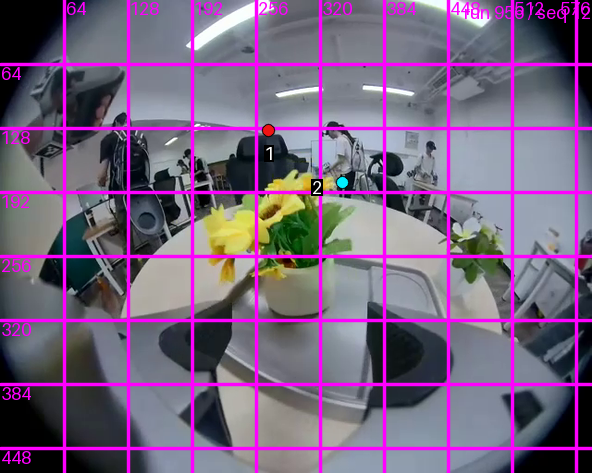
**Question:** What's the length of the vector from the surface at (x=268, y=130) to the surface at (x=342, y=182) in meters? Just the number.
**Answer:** 4.61

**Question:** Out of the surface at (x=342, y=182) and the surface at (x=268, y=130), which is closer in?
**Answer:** surface at (x=342, y=182)

